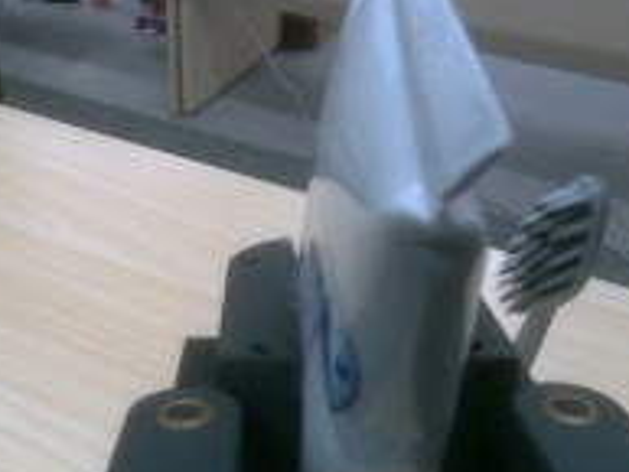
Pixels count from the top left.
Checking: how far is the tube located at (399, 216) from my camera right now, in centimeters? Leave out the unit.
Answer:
5.6
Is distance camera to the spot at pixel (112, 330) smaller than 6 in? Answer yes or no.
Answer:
No
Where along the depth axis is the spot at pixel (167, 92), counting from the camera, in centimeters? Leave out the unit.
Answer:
198.0
